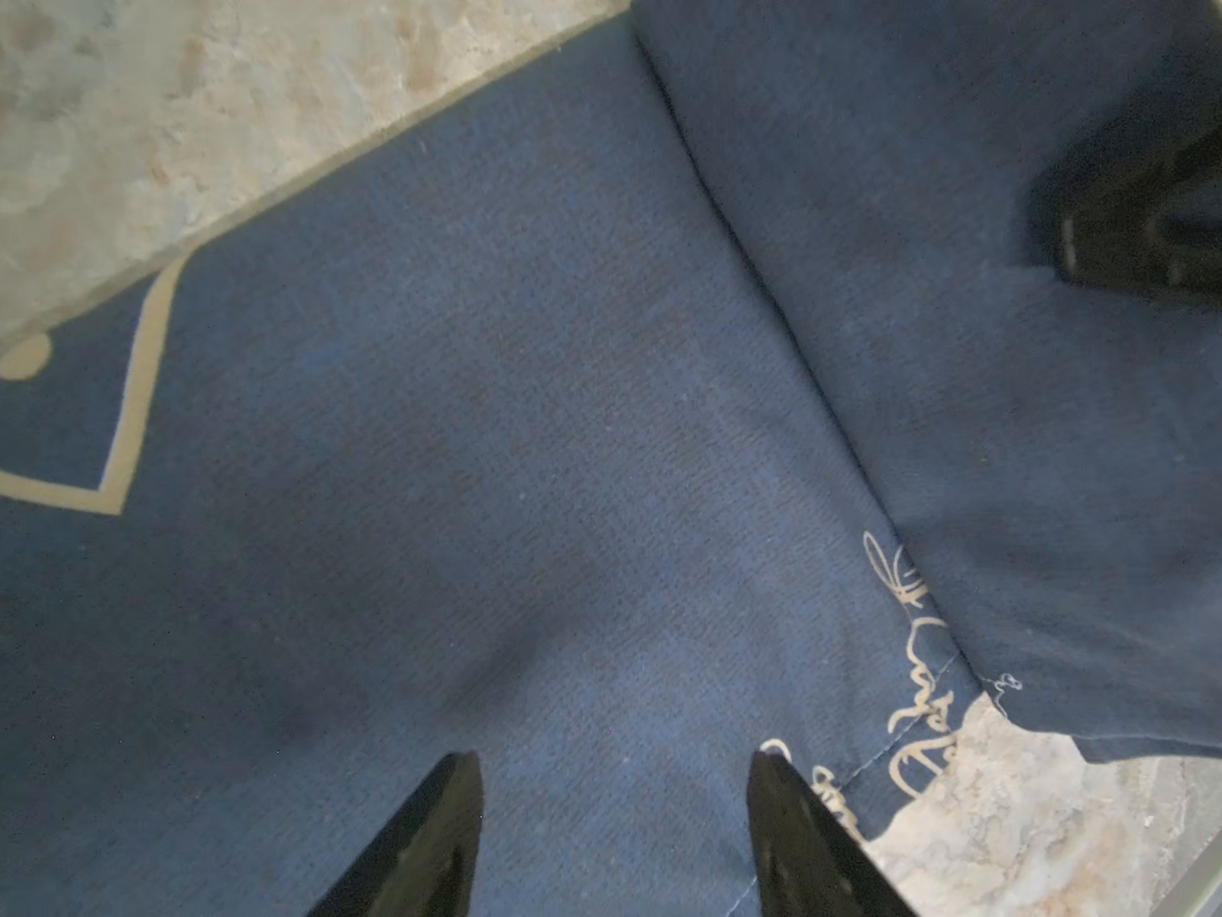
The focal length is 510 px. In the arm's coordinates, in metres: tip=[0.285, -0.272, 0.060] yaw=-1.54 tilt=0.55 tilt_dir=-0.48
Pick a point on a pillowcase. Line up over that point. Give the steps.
Pillowcase: at (539, 476)
Where the gripper would land: (576, 669)
Error right in the picture ≈ -0.011 m
Error up in the picture ≈ 0.048 m
Picture right, in the arm's axes = (cos(yaw), sin(yaw)) = (cos(-1.54), sin(-1.54)) = (0.031, -1.000)
Picture up, in the arm's axes = (-sin(yaw), cos(yaw)) = (1.000, 0.031)
Move = error right · picture right + error up · picture up = -0.011 · (0.031, -1.000) + 0.048 · (1.000, 0.031) = (0.048, 0.012) m
Target = tip + move = (0.285, -0.272) + (0.048, 0.012) = (0.333, -0.260) m
Length of the move = √(0.048² + 0.012²) = 0.049 m
Already lined up (within 0.02 m)? 0.049 ≥ 0.02, so no
